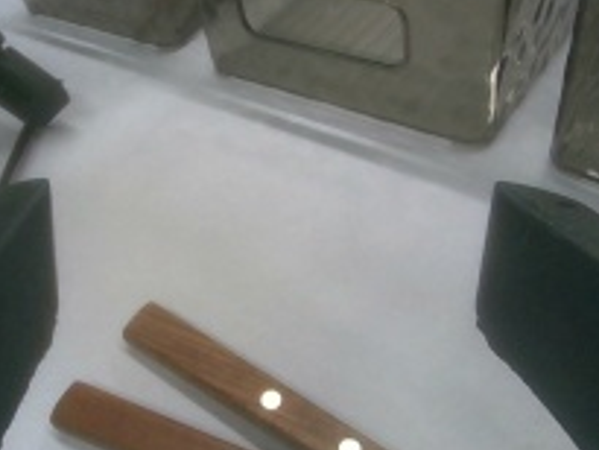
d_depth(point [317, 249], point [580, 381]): 6.3 inches
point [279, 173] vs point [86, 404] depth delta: 3.0 inches
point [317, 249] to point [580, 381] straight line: 6.4 inches
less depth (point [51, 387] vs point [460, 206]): point [51, 387]
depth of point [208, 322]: 8.9 inches
